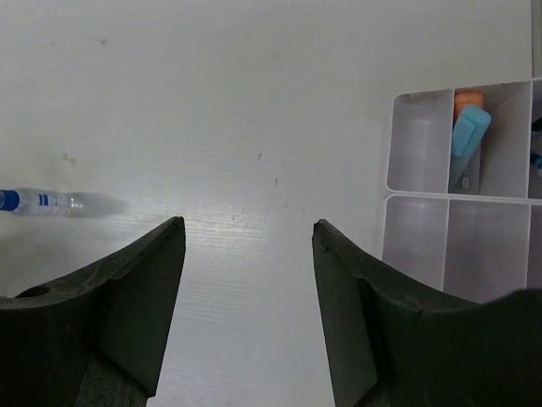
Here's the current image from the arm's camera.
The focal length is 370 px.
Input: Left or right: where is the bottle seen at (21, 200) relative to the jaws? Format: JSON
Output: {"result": "left"}
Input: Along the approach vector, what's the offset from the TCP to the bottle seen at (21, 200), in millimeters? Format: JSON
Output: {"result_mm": 152}
